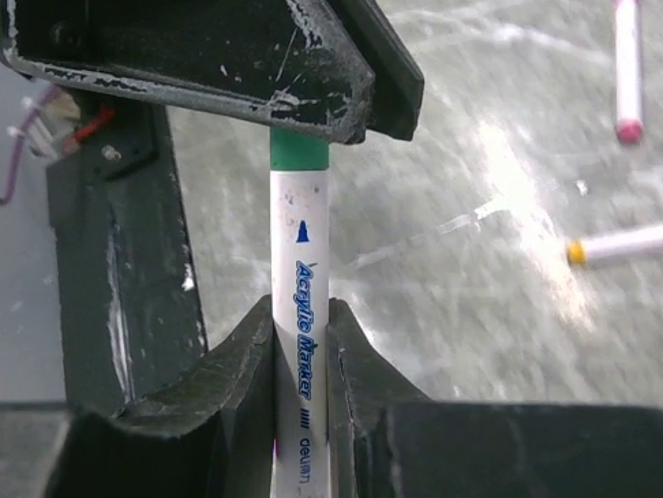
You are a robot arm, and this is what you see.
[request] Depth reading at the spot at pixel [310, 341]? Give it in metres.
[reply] about 0.118 meters
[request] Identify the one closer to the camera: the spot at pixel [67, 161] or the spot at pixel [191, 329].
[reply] the spot at pixel [191, 329]
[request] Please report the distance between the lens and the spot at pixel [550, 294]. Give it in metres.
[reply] about 0.296 meters
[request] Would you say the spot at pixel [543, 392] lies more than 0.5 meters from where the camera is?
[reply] no
